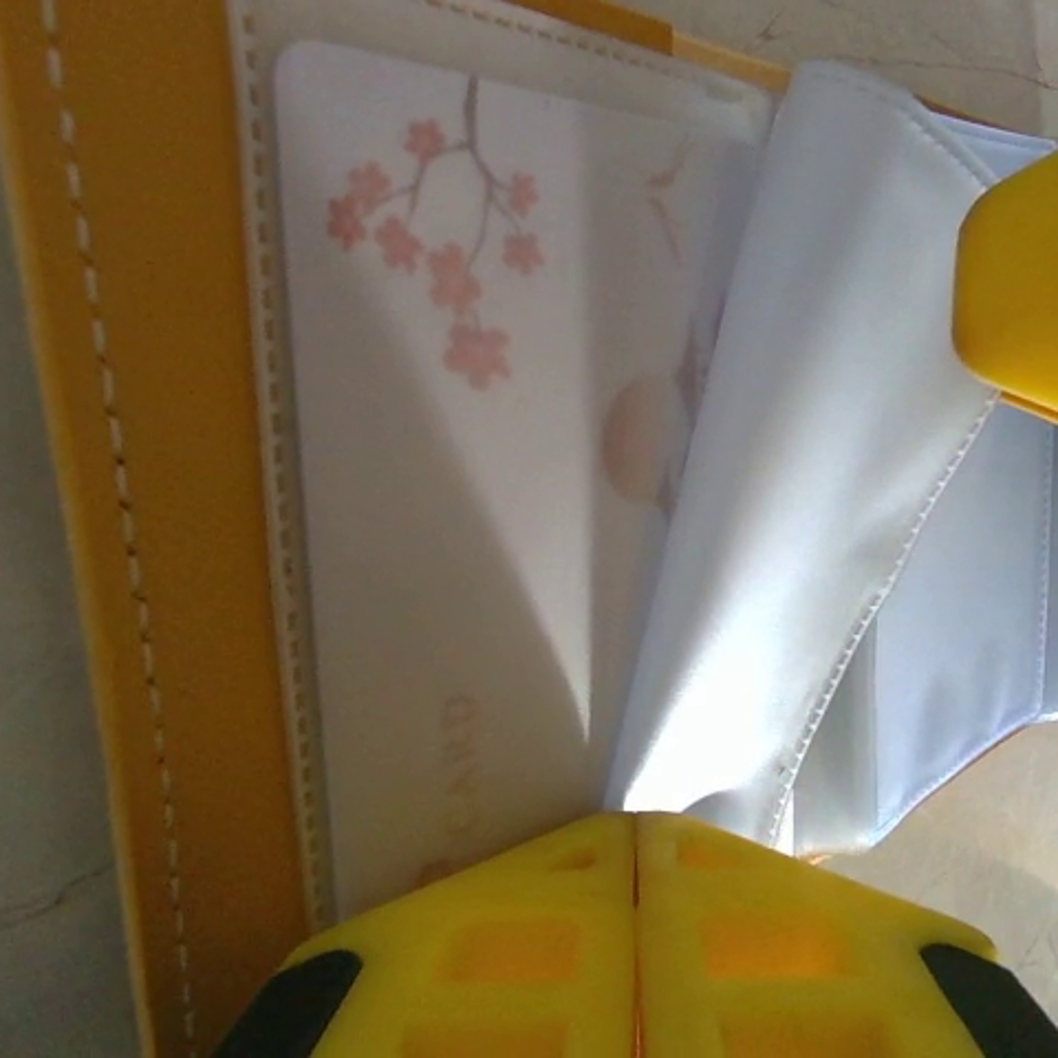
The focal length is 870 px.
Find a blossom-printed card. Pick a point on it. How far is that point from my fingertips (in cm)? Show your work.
Where the fingertips would meet: pixel (634, 859), depth ≈ 9.3 cm
Blossom-printed card: pixel (510, 254), depth ≈ 7.4 cm
Forward = object depth - fingertip depth = 7.4 - 9.3 = -1.9 cm
Right of the fingertips ≈ -1.1 cm
Down from the fingertips ≈ -5.9 cm
Distance = sqrt(forward^2 + right^2 + down^2) = sqrt((-1.9)^2 + (-1.1)^2 + (-5.9)^2) = 6.3 cm
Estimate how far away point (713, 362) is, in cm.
9.1
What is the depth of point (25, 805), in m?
0.061
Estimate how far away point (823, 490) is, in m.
0.097
